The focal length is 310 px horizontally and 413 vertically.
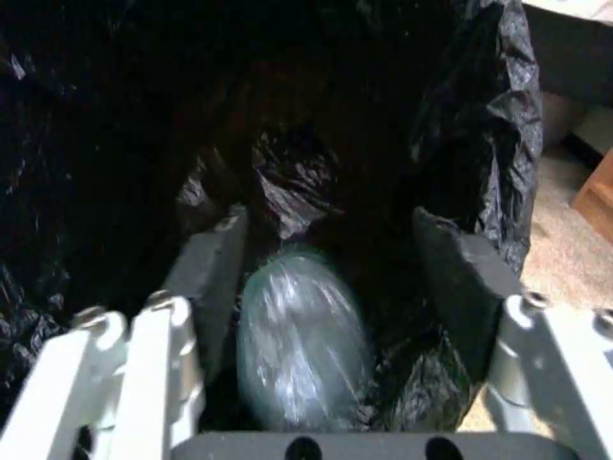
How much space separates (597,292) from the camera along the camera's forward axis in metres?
0.647

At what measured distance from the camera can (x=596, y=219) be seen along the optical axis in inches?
32.73

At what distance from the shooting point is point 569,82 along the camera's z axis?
0.787m

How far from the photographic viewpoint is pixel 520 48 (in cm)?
14.3

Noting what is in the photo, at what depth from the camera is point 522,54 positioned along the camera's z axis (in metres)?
0.143

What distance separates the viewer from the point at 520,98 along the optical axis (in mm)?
141

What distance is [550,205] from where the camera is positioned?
83.9cm

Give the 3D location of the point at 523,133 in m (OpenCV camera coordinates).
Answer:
(0.097, -0.033, 0.139)

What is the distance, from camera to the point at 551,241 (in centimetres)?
72.4

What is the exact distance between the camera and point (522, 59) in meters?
0.144
